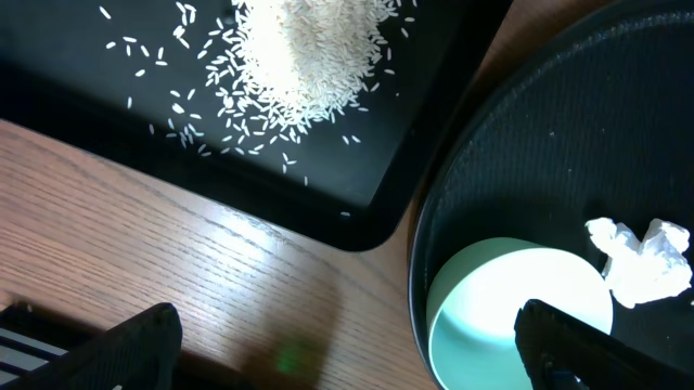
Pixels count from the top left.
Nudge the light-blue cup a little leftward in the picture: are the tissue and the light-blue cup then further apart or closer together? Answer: Further apart
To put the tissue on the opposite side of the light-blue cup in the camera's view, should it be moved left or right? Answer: Left
